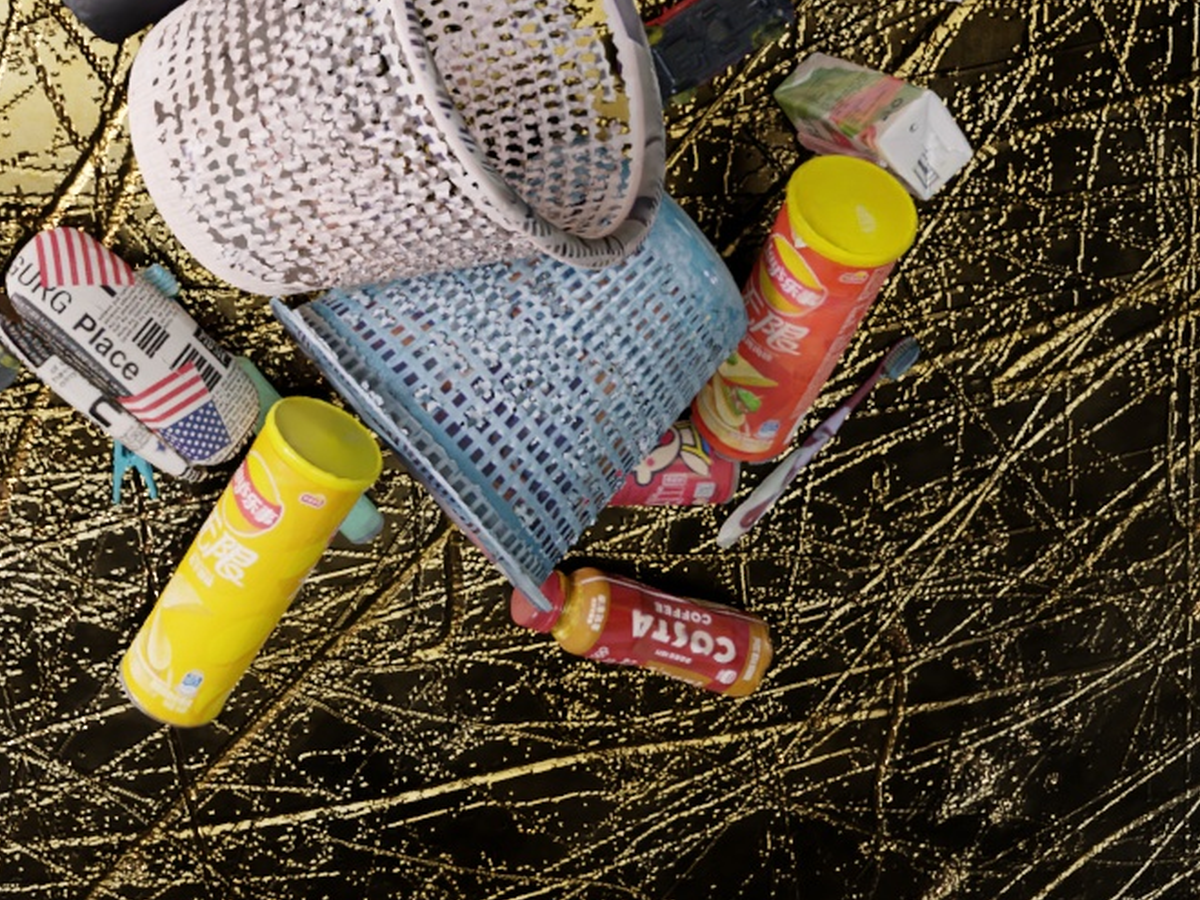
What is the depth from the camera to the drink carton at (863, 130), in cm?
94.1
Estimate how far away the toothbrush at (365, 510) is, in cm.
98.4
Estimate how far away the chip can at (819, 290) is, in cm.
95.8
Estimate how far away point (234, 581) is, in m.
0.946
